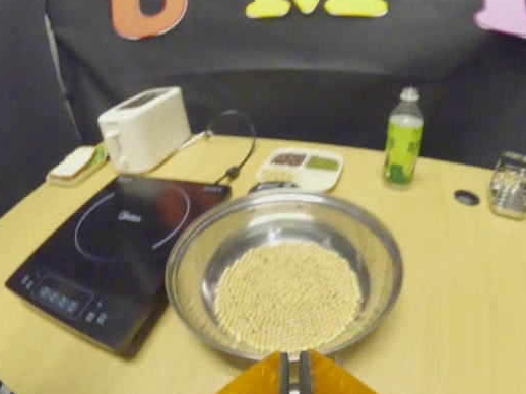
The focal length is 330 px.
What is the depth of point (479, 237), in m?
0.481
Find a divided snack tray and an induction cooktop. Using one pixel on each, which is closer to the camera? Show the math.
Divided snack tray: pixel (302, 169), depth ≈ 64.9 cm
Induction cooktop: pixel (114, 257), depth ≈ 39.5 cm
Depths: 39.5 < 64.9
Answer: induction cooktop
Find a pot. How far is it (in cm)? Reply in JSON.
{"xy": [283, 271], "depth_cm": 42.9}
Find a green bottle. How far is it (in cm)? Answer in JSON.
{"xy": [403, 138], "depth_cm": 52.5}
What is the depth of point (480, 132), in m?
0.710
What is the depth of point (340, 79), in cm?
73.4
